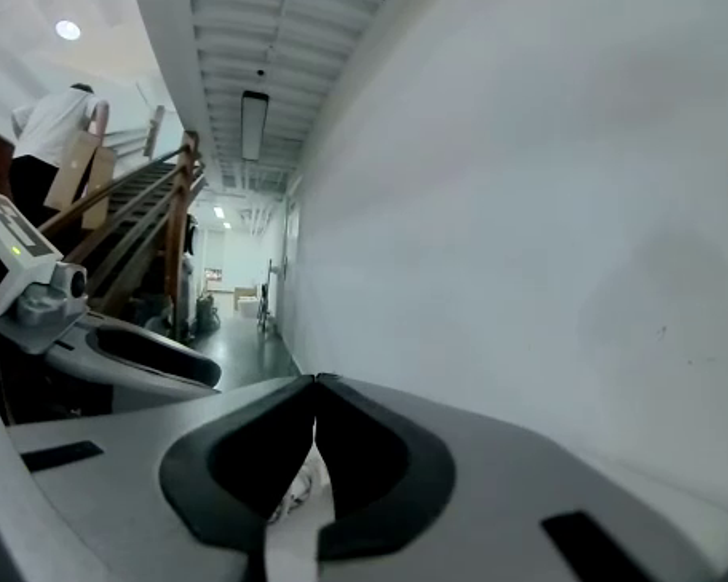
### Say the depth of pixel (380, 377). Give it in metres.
From where the picture was taken, pixel (380, 377) is about 1.04 m away.

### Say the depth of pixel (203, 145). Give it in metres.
From where the picture was taken, pixel (203, 145) is about 2.23 m away.

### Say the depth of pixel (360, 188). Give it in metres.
From where the picture was taken, pixel (360, 188) is about 1.24 m away.

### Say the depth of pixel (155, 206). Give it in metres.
From where the picture was taken, pixel (155, 206) is about 1.40 m away.

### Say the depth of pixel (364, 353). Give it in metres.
From where the picture was taken, pixel (364, 353) is about 1.17 m away.

